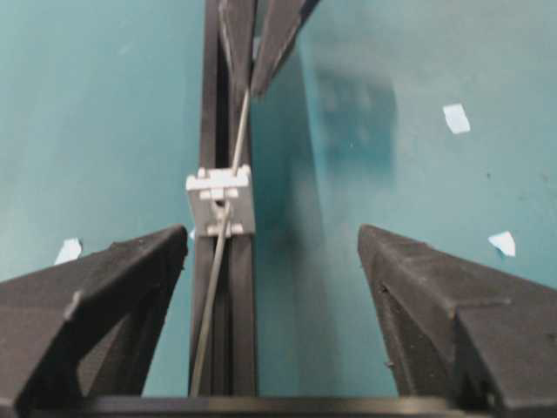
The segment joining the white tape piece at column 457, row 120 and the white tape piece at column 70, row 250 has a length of 18.4 centimetres.
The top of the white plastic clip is 6.4 centimetres above the table.
